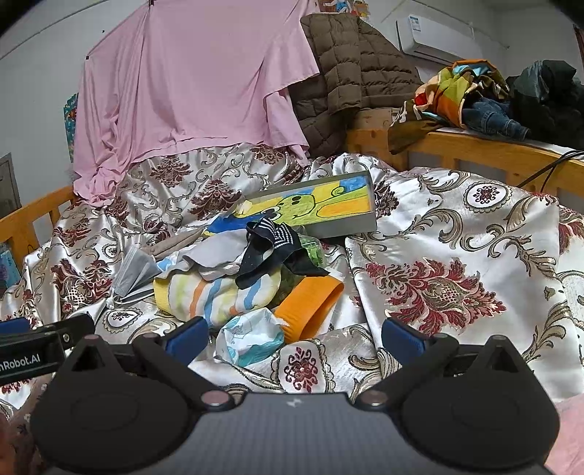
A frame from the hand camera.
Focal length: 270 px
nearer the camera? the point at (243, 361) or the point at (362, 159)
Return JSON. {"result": "point at (243, 361)"}
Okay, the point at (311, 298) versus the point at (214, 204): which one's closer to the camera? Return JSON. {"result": "point at (311, 298)"}
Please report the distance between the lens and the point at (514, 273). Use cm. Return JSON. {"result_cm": 24.1}
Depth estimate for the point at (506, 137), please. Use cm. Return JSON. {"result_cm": 36.0}
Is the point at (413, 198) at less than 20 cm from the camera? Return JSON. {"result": false}
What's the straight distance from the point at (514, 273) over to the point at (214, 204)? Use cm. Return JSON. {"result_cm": 72.9}
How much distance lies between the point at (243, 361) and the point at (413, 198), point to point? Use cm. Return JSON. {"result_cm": 40.8}
